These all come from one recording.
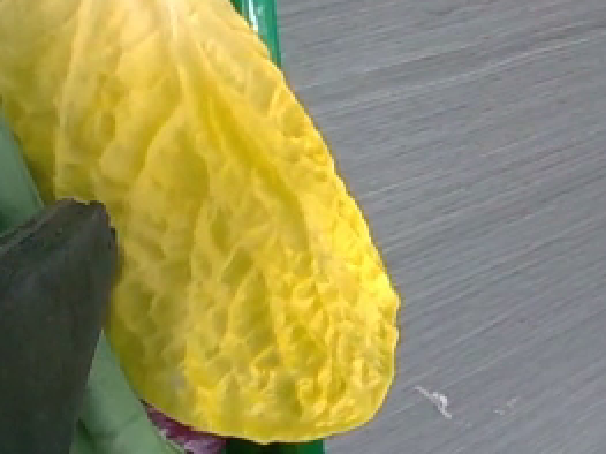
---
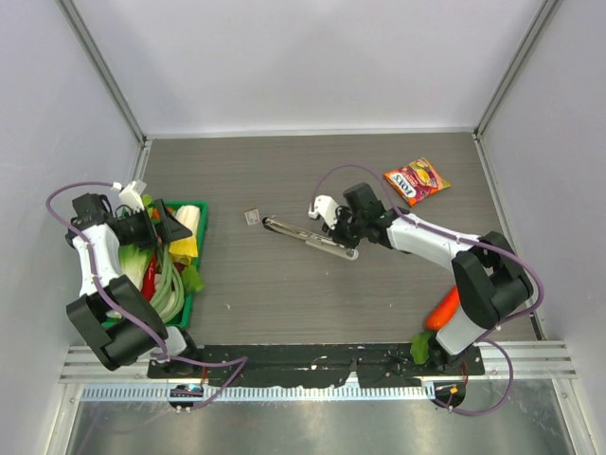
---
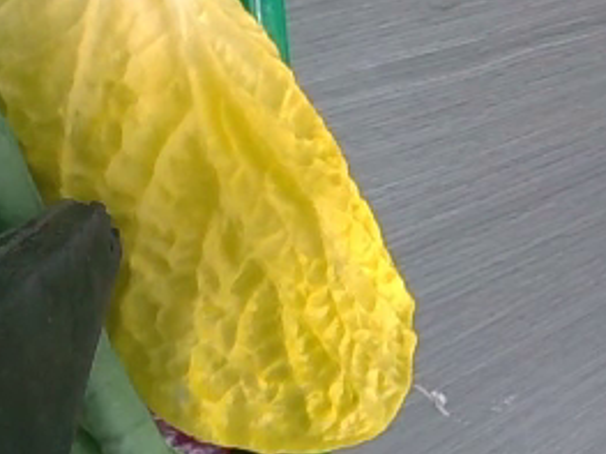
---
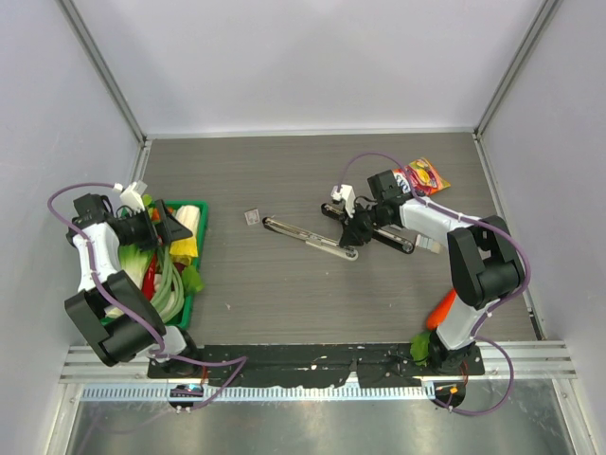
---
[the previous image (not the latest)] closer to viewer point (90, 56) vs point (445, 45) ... point (90, 56)
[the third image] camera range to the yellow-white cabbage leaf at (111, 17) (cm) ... 16.0
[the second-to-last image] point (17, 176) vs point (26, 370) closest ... point (26, 370)
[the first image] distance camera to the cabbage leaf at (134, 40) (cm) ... 16.9
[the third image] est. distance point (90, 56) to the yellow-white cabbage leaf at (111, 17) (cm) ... 0.8
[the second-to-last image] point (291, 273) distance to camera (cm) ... 17.1
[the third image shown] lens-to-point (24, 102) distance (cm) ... 15.6
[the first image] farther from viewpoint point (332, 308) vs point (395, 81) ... point (395, 81)
